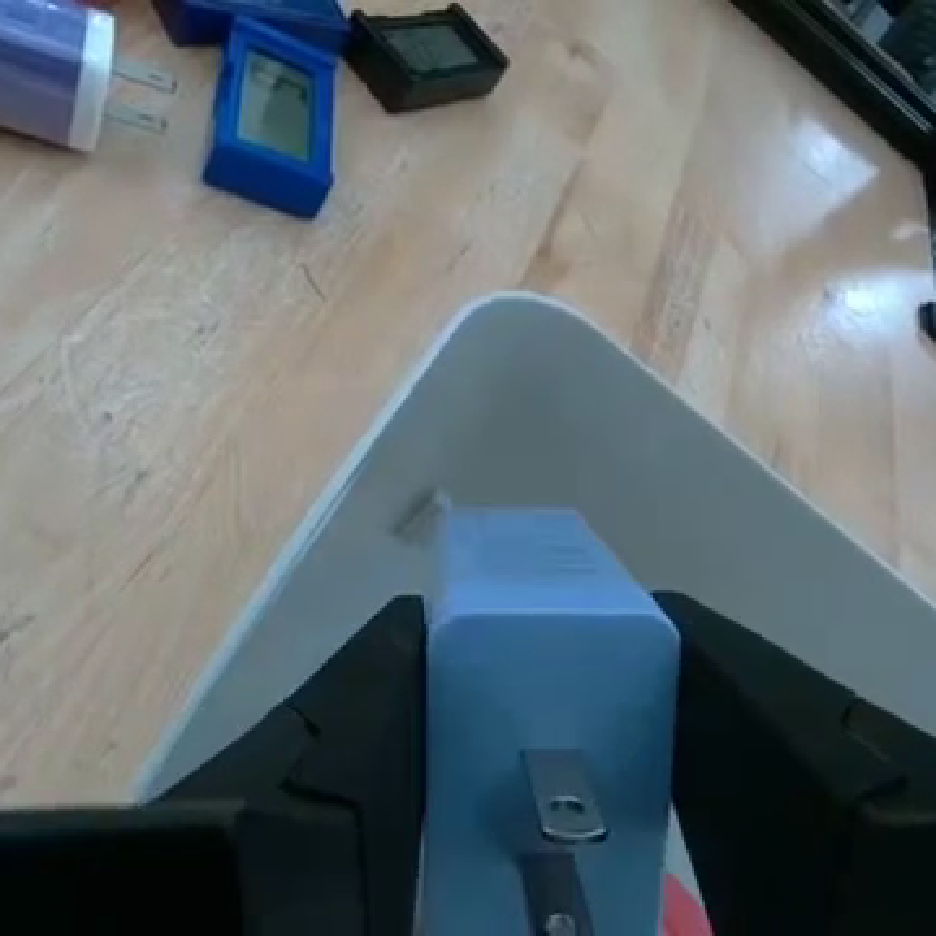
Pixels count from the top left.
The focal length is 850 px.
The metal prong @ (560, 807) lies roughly 2.8 centimetres from the fingertips.
